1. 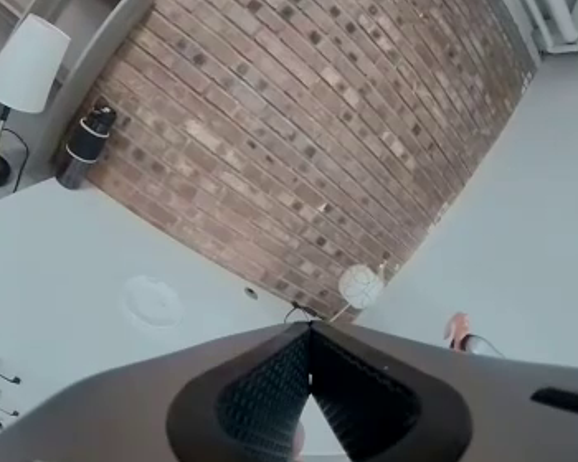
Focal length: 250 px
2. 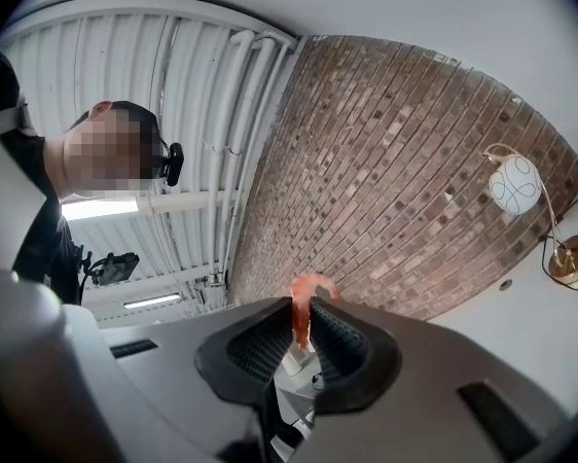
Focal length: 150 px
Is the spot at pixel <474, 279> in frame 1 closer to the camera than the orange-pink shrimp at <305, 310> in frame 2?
No

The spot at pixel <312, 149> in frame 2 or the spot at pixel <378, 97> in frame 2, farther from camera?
spot at pixel <312, 149> in frame 2

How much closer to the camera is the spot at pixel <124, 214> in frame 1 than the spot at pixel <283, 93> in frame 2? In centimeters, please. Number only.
34.1

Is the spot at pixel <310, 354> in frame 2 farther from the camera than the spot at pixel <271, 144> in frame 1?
Yes

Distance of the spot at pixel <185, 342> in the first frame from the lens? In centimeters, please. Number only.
53.0

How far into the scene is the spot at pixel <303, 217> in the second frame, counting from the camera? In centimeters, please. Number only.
112.3

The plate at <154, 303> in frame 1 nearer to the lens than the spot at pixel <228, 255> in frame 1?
Yes

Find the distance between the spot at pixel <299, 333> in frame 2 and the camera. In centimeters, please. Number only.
10.4

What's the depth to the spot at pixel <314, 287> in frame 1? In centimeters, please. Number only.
104.2

